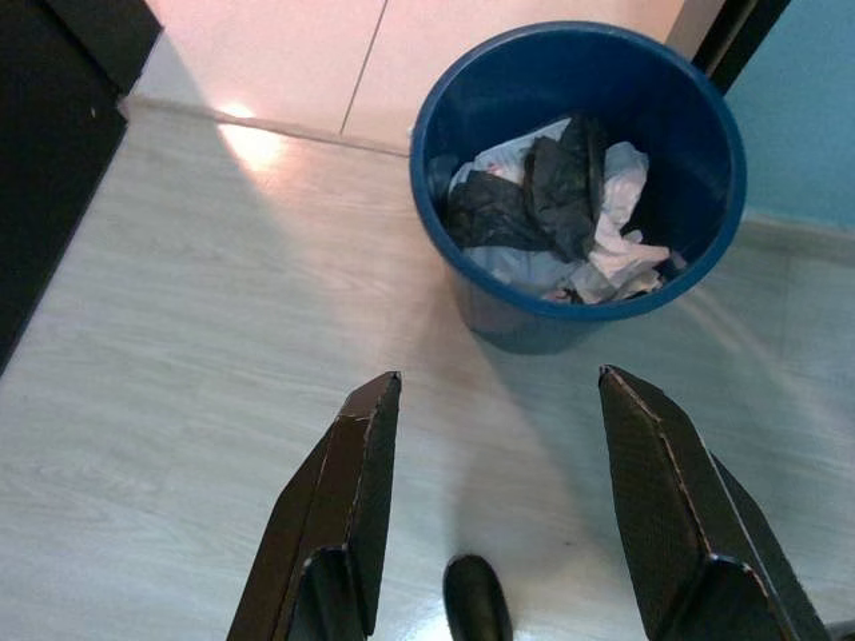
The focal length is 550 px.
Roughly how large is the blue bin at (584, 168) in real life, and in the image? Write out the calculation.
Actual size ≈ 30.2 cm
Endpoints: (428, 232), (729, 110)
Size in the image = √((729 − 428)² + (232 − 110)²) = 325 px
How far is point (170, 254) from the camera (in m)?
0.788
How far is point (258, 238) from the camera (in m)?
0.785
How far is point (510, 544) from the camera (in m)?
0.631
